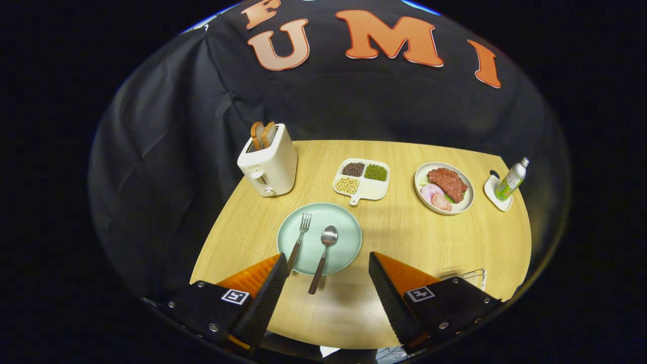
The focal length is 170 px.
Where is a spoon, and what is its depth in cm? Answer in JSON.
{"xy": [329, 235], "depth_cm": 38.6}
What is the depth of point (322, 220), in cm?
42.0
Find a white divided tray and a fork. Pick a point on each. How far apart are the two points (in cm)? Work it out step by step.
White divided tray: pixel (371, 188), depth ~ 46.0 cm
Fork: pixel (306, 216), depth ~ 42.9 cm
Difference across the image ~ 19.9 cm
Depth difference = 46.0 - 42.9 = 3.1 cm
Distance = sqrt(difference across the image**2 + depth difference**2) = sqrt(19.9**2 + 3.1**2) = 20.1 cm
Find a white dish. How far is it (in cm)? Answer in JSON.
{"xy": [461, 206], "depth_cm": 36.0}
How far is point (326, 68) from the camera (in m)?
0.488
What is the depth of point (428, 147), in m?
0.581
